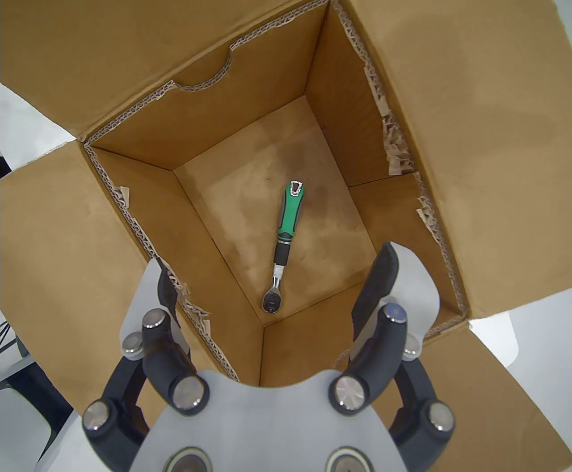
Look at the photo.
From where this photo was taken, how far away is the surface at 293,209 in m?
0.301
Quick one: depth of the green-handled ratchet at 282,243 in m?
0.317
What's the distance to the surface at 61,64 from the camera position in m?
0.131
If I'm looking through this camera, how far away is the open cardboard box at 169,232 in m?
0.231
